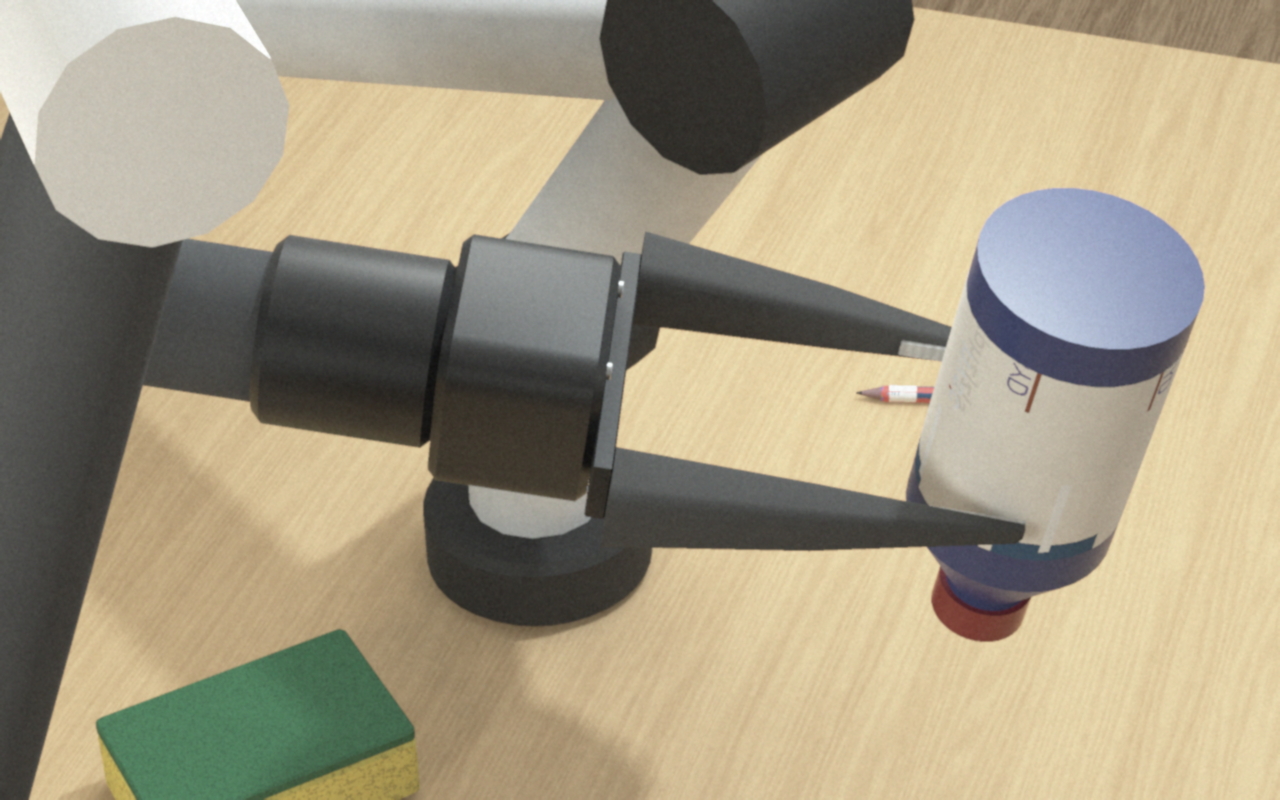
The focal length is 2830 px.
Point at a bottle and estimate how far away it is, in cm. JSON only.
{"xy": [1050, 393], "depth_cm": 77.7}
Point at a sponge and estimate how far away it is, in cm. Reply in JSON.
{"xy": [267, 733], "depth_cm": 108.8}
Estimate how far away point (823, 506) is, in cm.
79.9
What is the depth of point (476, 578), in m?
1.17
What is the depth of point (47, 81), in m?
0.61
